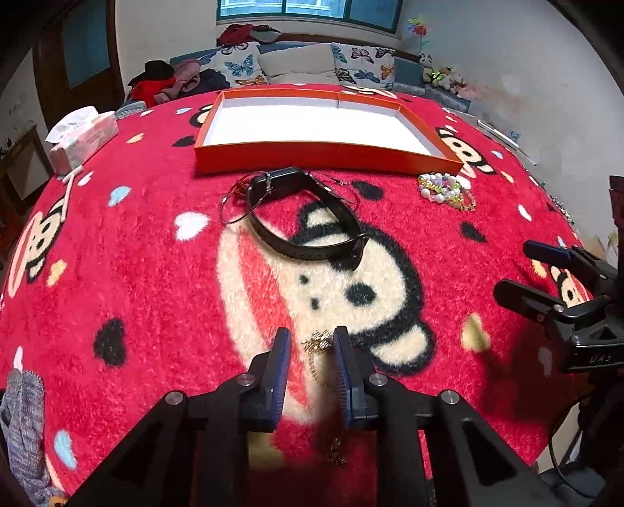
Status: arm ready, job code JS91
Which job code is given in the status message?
The job code is JS91.
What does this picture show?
Black gripper jaws reach over a surface covered with a fuzzy red cartoon-print blanket, on which lie a black belt-like strap, some jewellery and an orange-rimmed white tray or lid.
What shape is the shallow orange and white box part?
Rectangular
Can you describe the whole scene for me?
A plush red blanket with a cartoon animal face and scattered spots covers a large surface, with a black looped strap, a beaded bracelet, a thin gold-coloured chain and a shallow orange and white box part on it. Behind it are butterfly-print cushions, a pile of dark and red clothes and some small plush toys beneath a window. Black gripper jaws come in from the bottom, and another black mechanical part is at the right.
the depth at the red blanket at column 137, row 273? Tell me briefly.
Looks like 0.138 m.
